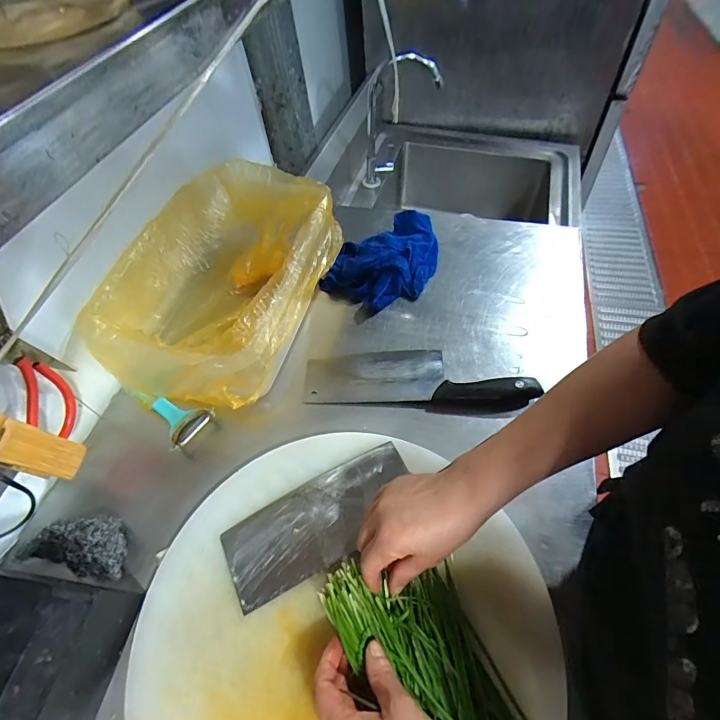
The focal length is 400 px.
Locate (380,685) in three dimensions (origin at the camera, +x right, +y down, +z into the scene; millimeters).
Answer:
(15, 235, 291)

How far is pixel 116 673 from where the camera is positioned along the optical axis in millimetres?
361

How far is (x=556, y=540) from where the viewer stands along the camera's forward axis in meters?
0.404

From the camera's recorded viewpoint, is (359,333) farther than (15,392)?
Yes

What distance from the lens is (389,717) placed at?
267 millimetres

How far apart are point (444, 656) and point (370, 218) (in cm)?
65.6

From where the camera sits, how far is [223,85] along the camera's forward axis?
668 mm

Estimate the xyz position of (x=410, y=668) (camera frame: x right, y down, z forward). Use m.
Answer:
(0.039, 0.242, 0.315)

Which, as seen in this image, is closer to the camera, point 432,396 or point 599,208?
point 432,396

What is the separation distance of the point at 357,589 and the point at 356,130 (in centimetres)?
92.7

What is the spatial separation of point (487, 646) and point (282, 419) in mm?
314

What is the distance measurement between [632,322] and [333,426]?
1790 mm

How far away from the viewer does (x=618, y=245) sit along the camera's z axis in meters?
2.225

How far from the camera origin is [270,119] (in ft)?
2.672

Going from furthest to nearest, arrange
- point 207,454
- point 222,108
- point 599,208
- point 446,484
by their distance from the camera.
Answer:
1. point 599,208
2. point 222,108
3. point 207,454
4. point 446,484

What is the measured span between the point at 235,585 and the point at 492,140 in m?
1.261

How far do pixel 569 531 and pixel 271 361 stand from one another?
1.213 feet

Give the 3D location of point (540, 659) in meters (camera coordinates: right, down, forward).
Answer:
(0.153, 0.254, 0.341)

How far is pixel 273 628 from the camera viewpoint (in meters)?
0.360

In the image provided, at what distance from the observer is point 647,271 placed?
1973 millimetres

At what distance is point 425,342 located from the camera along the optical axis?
55.4 cm

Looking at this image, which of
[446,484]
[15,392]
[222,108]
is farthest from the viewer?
[222,108]

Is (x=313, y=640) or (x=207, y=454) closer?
(x=313, y=640)
